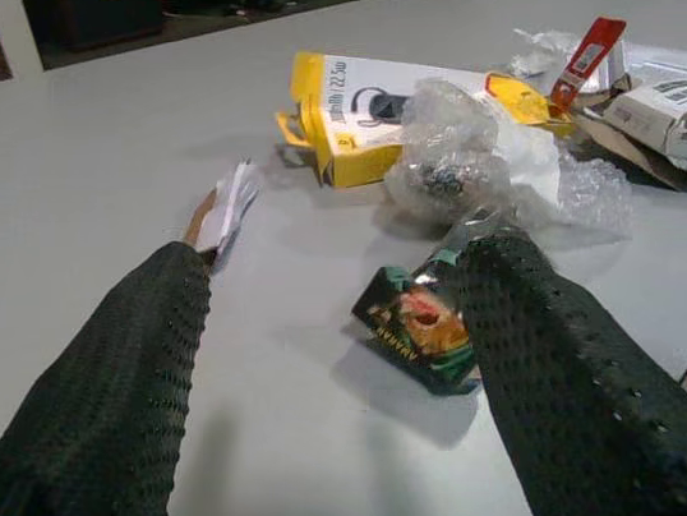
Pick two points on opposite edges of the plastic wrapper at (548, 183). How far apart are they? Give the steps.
True size ≈ 13.8 cm
Edges: (402, 141), (631, 207)
Size in the image = sqrt((631 - 402)^2 + (207 - 141)^2) = 238 px
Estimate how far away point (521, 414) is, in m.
0.077
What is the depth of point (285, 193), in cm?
36.7
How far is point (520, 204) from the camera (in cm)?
27.0
